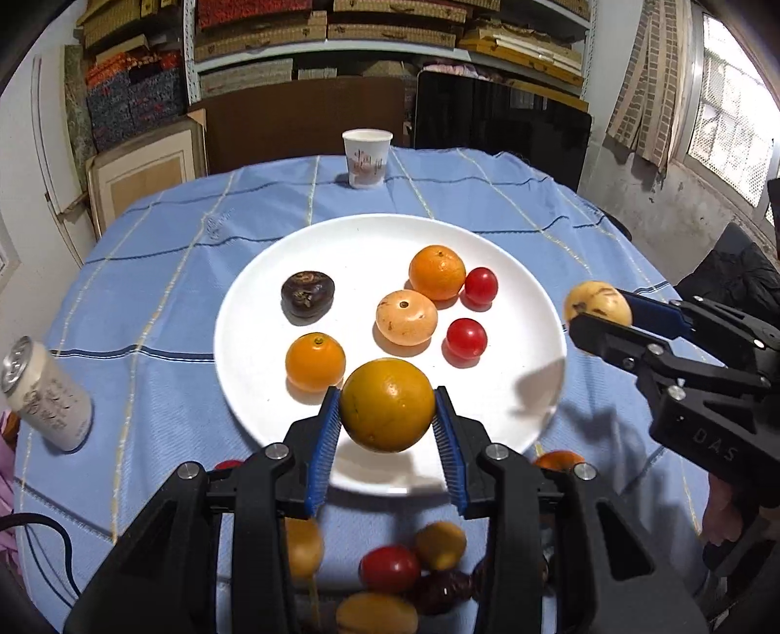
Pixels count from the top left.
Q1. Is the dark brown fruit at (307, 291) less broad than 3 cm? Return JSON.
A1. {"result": false}

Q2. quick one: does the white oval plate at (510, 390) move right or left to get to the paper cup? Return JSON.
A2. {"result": "left"}

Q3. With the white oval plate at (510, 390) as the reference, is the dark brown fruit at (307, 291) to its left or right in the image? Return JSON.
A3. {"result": "left"}

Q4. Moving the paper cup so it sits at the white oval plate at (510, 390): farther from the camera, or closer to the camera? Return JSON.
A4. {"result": "closer"}

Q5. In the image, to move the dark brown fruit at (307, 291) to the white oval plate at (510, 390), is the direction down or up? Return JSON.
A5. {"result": "down"}

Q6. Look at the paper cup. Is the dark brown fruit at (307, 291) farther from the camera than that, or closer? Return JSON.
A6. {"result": "closer"}

